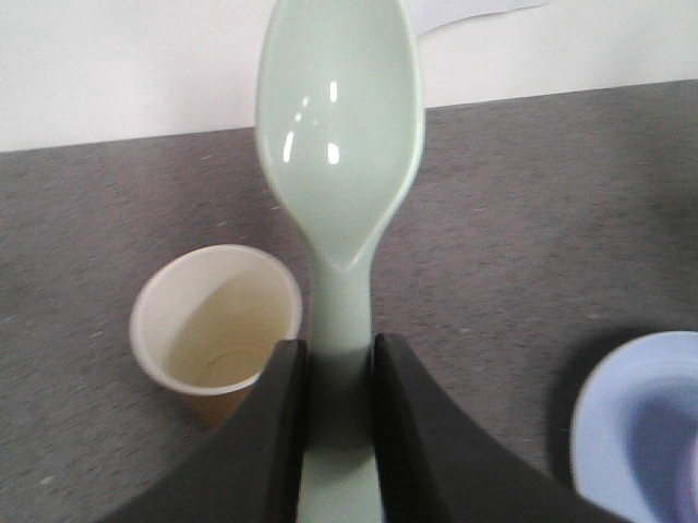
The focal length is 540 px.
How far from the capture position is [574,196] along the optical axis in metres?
0.522

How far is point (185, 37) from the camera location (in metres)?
0.455

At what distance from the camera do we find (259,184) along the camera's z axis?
1.649 ft

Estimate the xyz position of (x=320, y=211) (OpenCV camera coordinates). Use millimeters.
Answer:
(-4, -6, 118)

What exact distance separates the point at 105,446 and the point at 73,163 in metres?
0.265

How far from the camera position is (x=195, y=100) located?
509mm

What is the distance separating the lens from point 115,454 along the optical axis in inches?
14.22

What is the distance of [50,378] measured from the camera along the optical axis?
388 mm

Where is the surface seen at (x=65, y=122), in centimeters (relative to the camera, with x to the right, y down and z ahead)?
(-25.1, -10.6, 49.9)

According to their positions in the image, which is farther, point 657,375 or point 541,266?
point 541,266

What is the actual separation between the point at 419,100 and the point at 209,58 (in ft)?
1.303

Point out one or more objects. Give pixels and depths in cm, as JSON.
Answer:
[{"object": "mint-green spoon", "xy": [339, 120], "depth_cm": 12.2}]

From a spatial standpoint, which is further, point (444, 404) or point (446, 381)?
point (446, 381)

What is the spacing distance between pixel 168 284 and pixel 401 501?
251 mm

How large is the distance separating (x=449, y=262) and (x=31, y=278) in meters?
0.345

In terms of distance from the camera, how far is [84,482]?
350 mm

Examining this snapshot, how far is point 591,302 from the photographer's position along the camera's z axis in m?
0.454
